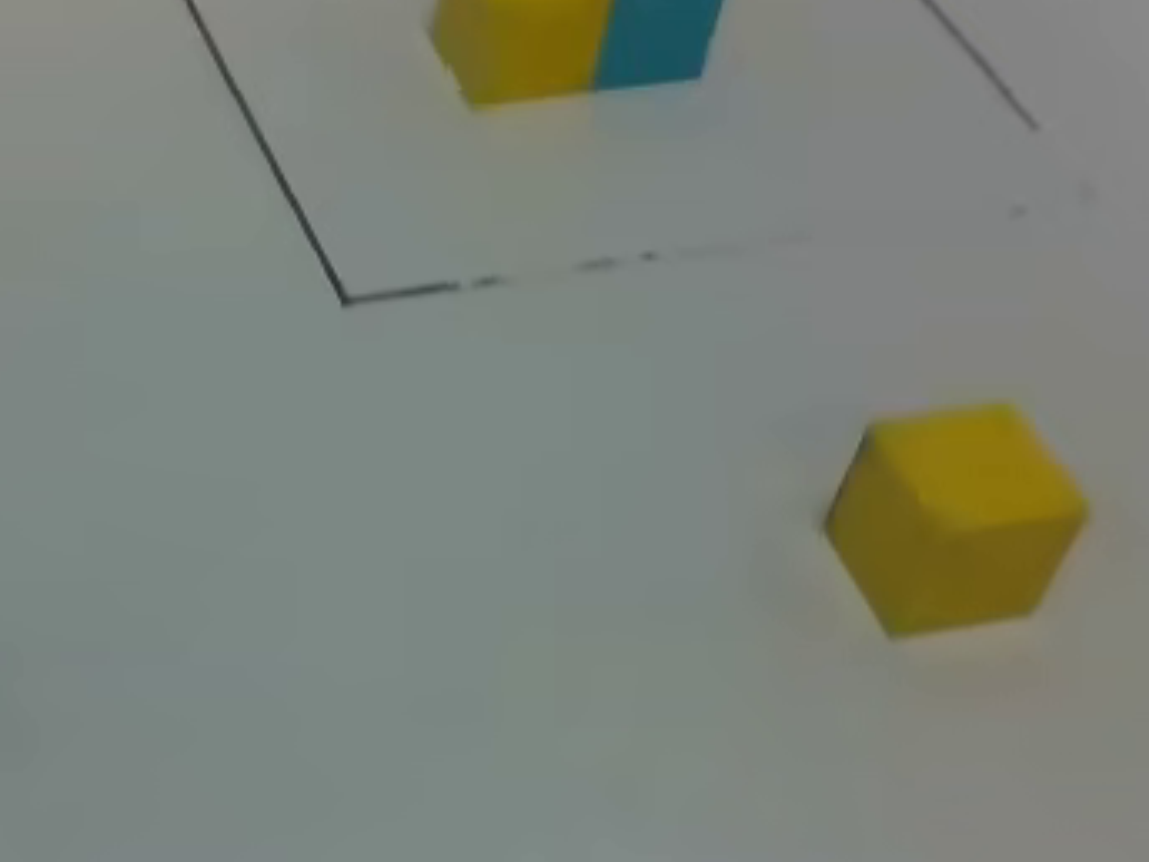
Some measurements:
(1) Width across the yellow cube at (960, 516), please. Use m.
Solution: Roughly 0.060 m.
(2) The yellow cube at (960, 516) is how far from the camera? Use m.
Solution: It's 0.466 m away.
